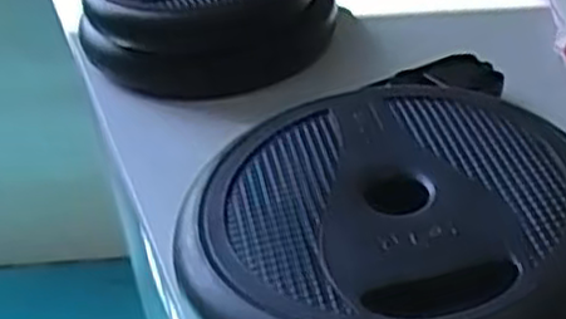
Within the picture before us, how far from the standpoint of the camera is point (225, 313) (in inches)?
15.50

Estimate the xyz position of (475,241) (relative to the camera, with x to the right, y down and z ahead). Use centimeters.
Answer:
(8.6, 3.7, 39.6)

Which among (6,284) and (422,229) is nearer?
(422,229)

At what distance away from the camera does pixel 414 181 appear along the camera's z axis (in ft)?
1.414

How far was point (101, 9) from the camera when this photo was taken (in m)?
0.662

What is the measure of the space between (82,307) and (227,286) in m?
1.330

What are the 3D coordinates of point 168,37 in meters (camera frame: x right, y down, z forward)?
(-0.076, -0.084, 0.639)

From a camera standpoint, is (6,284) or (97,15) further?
(6,284)

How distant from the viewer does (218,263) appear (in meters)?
0.403

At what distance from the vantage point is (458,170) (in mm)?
439

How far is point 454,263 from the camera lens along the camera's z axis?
15.30 inches

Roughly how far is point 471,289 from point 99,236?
1649mm

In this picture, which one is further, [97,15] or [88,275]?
[88,275]

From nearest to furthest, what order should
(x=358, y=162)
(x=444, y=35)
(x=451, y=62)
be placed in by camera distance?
(x=358, y=162), (x=451, y=62), (x=444, y=35)

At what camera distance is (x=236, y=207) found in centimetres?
43.4

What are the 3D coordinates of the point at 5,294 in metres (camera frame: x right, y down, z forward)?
(-0.476, 0.236, 1.683)

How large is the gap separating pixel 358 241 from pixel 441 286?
1.75 inches

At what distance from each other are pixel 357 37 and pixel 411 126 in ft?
1.024

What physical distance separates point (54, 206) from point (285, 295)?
1.600 meters

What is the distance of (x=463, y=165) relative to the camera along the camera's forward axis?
0.440 metres

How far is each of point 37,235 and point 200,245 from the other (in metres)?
1.625

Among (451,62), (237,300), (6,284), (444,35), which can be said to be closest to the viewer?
(237,300)

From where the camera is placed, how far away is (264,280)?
391mm
